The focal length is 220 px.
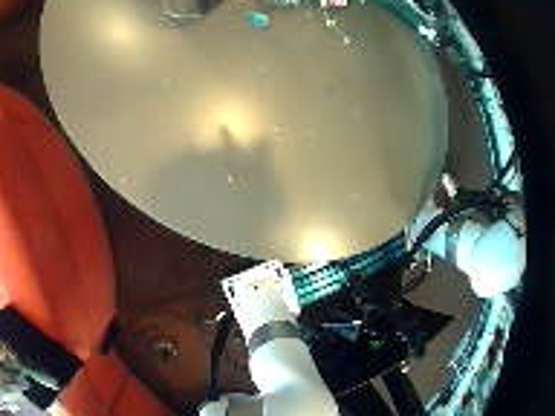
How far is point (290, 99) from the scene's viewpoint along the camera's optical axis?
1.110 ft

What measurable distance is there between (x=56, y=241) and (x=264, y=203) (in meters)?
0.687

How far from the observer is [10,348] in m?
0.211

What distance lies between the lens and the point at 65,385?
0.951ft

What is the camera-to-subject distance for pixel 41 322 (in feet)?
1.095

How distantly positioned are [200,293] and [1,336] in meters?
0.980

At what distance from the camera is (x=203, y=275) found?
3.554 ft

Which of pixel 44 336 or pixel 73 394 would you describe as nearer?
pixel 44 336

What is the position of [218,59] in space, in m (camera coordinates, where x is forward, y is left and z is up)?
(0.296, 0.060, 0.224)

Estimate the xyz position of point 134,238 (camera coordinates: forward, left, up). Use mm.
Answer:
(933, 704, -153)

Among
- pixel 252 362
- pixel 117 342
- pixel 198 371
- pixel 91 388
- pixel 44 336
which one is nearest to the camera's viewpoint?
pixel 252 362

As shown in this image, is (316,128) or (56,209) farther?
(56,209)

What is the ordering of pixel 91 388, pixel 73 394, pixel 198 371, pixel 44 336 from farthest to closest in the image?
pixel 198 371
pixel 91 388
pixel 73 394
pixel 44 336

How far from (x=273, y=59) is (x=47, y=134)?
91.0cm

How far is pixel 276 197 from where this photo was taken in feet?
1.161

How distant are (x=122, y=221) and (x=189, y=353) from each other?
3.226 feet

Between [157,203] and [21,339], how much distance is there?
0.692 meters

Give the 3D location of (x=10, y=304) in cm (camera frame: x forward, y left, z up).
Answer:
(27.4, 81.5, -33.5)

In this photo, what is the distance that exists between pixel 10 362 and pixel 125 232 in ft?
2.752

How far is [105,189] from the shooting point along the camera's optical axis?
2.844 feet

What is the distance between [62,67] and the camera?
207mm

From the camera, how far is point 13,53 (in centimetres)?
48.8

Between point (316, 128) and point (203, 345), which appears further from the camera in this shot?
point (203, 345)
